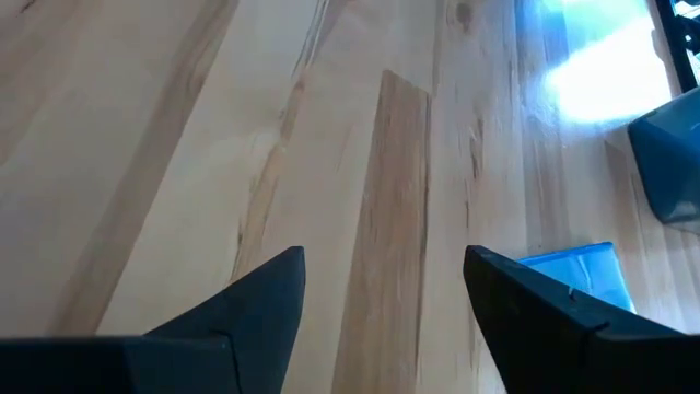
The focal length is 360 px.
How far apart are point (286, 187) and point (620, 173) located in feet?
1.184

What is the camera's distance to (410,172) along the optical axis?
207 millimetres

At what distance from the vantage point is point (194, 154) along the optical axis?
0.146 metres

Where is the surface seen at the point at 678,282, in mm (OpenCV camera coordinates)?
(322, 85, 349)

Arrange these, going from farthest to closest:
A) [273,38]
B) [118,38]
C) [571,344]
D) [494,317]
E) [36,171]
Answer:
[273,38] → [118,38] → [36,171] → [494,317] → [571,344]

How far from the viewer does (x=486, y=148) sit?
0.252 m

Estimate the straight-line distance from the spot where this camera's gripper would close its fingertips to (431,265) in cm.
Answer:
9.2

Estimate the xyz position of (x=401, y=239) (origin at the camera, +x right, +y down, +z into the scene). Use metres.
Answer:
(0.025, 0.022, 0.189)

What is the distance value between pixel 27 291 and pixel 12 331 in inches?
0.44

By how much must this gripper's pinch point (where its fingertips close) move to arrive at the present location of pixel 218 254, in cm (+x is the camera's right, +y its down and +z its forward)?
(-6.5, 0.4, 3.1)

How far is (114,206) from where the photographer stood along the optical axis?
0.415 ft

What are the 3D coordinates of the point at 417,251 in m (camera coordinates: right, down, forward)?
(0.034, 0.029, 0.191)

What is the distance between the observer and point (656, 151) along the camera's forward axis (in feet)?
1.219

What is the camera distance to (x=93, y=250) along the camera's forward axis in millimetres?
120

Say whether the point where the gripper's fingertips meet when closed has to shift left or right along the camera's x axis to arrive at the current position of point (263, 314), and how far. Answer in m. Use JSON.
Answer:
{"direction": "left", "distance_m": 0.029}

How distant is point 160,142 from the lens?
0.141 m

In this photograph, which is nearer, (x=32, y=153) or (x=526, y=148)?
(x=32, y=153)

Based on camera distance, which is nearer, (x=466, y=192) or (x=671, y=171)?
(x=466, y=192)

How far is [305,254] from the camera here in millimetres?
159

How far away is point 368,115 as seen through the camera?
0.666 ft

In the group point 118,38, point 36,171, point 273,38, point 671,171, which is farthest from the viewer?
point 671,171

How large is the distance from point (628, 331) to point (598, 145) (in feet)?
1.193

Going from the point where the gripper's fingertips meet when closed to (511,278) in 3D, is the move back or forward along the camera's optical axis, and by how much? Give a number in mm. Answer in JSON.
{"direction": "back", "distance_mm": 30}

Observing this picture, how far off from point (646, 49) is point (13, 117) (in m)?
0.740

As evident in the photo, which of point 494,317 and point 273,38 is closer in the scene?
point 494,317

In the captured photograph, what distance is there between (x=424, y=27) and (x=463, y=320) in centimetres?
20.2

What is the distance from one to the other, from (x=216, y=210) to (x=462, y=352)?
14.3cm
